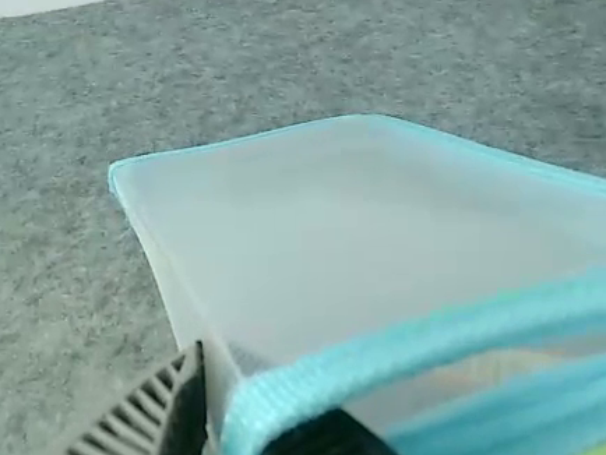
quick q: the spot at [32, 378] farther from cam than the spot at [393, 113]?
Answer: No
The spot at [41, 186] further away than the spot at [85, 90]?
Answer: No
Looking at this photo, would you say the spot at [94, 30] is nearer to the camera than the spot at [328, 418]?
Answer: No
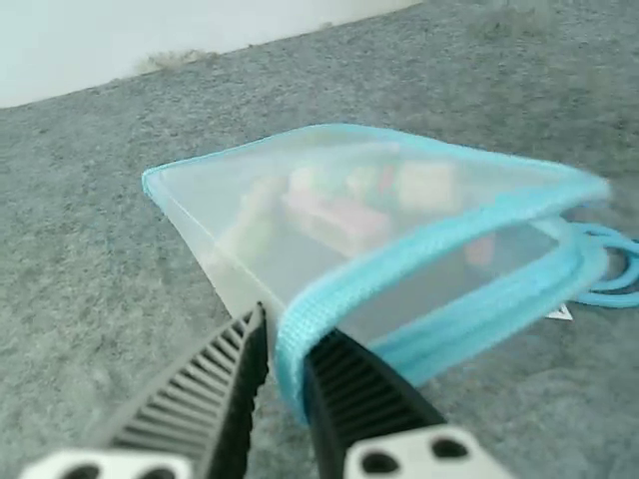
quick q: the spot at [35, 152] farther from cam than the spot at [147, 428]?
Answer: Yes
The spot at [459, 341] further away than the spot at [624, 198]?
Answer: No
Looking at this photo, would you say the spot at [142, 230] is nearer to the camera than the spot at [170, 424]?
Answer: No
